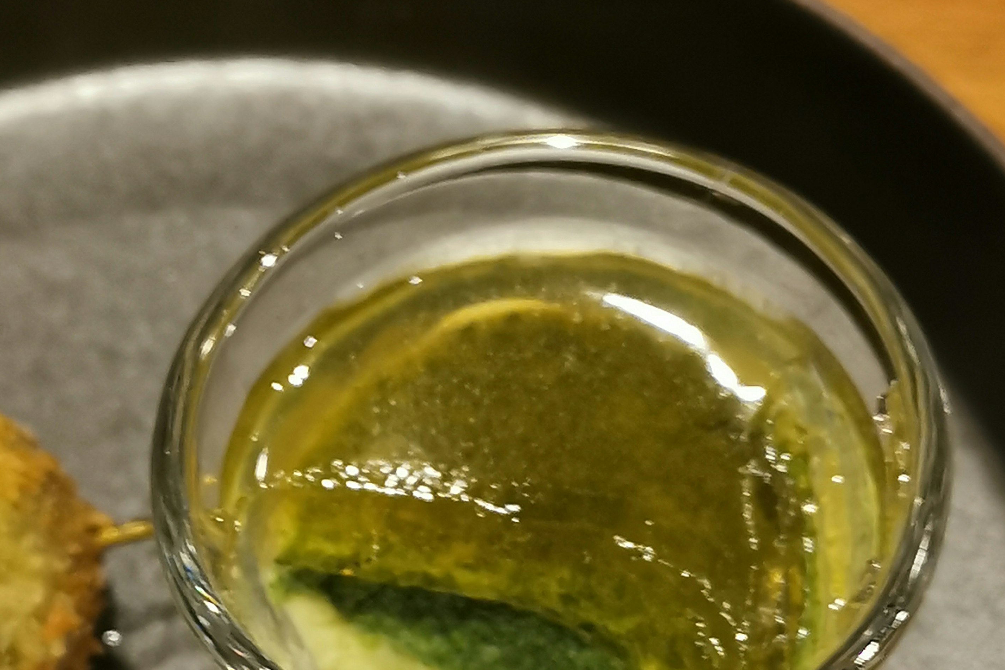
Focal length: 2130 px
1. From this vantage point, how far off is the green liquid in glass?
171mm
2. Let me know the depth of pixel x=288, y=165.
239mm
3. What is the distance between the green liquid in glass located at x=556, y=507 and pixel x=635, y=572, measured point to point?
9mm
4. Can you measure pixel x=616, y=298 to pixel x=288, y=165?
65mm
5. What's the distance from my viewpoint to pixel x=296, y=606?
176mm
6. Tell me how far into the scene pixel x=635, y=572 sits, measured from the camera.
168mm
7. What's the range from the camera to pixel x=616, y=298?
188mm
